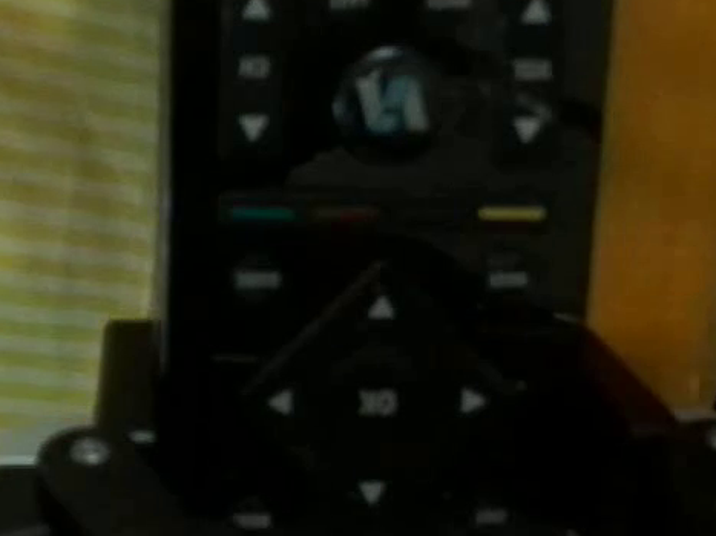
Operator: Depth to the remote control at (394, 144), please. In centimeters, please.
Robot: 14.4 centimeters.
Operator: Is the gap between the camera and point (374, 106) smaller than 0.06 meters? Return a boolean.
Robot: False
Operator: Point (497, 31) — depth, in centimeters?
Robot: 14.6 centimeters.
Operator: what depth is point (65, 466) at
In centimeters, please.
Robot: 11.7 centimeters.
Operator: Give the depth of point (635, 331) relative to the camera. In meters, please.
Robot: 0.197 meters.
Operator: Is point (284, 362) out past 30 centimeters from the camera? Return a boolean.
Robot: False
